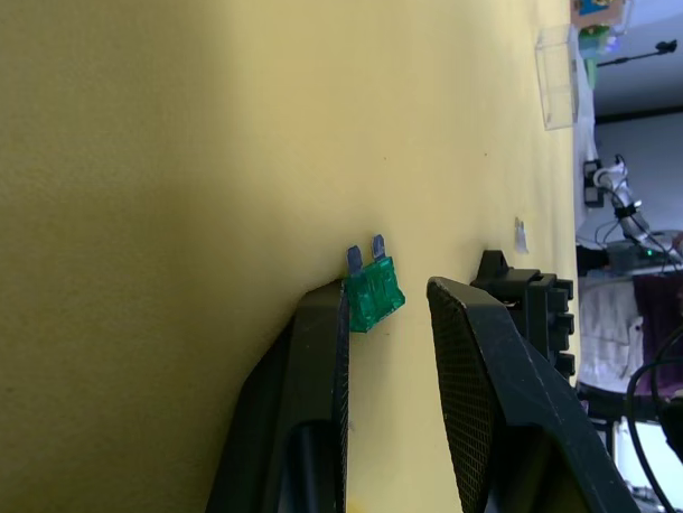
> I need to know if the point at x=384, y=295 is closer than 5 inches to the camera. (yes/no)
Yes
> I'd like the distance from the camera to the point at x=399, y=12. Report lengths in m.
About 0.129 metres
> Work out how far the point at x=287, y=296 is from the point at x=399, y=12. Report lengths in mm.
About 94 millimetres
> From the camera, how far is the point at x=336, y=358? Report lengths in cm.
About 6.5 centimetres
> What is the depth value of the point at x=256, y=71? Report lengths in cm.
About 8.1 centimetres
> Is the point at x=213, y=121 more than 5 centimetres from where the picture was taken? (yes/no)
Yes
